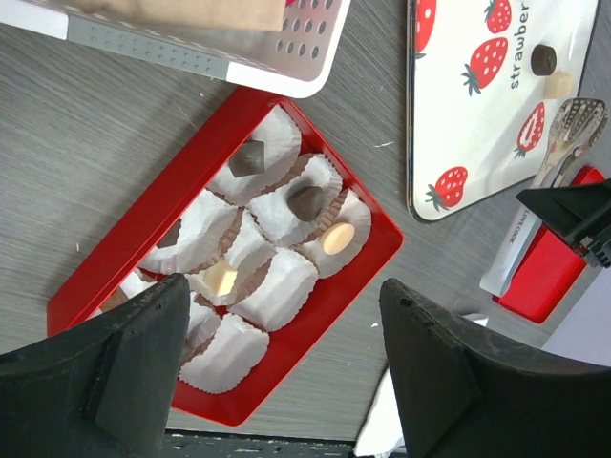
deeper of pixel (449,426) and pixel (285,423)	Pixel (285,423).
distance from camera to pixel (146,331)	103 mm.
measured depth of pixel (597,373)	45 mm.
